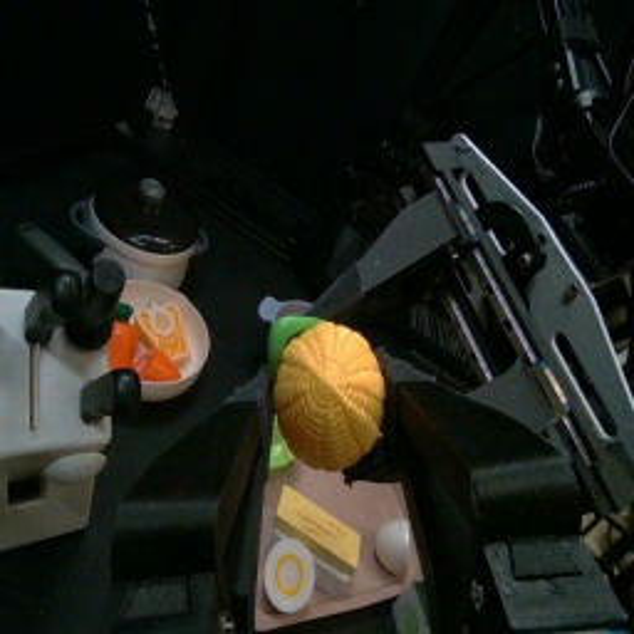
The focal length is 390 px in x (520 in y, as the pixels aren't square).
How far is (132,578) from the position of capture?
0.069m

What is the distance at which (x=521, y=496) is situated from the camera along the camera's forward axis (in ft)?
0.236

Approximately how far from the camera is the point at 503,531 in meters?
0.072

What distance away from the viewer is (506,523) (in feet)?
0.235

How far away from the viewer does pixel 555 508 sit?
0.072m

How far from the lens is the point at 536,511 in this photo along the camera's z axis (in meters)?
0.072

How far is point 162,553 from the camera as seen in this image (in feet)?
0.227

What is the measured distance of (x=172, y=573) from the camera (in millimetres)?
69
